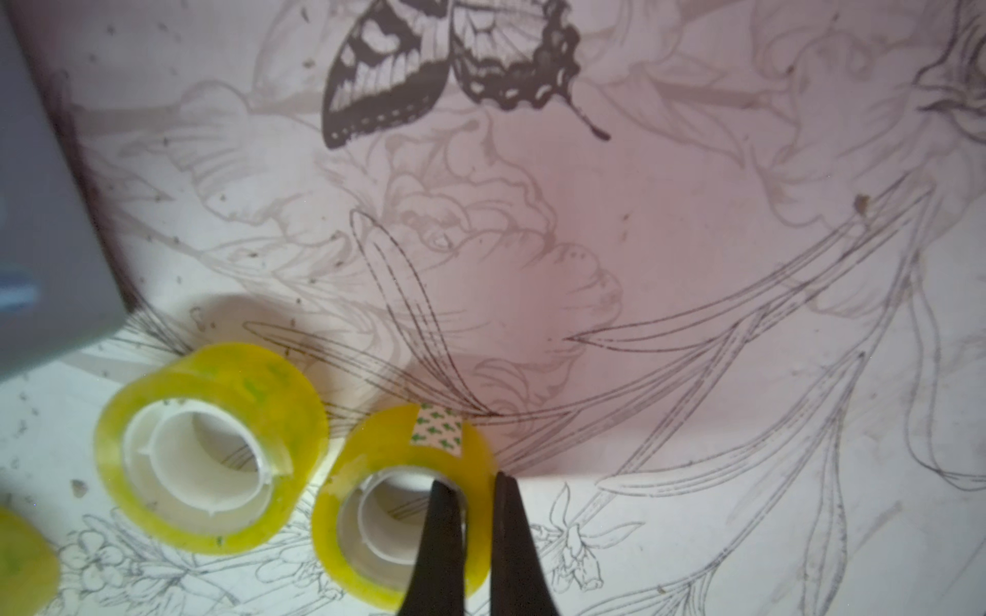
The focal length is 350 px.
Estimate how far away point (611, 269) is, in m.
0.09
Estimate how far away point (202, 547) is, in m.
0.09
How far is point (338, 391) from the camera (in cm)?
9.8
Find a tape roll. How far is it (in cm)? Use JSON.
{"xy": [213, 432], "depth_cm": 10.2}
